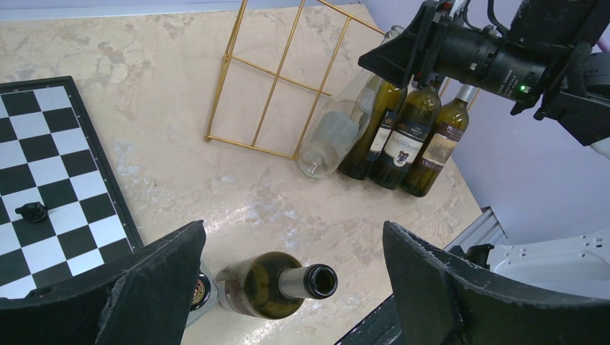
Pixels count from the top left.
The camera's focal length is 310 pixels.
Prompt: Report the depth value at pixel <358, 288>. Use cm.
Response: 59.8 centimeters

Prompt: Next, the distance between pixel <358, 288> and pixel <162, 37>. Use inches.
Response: 24.0 inches

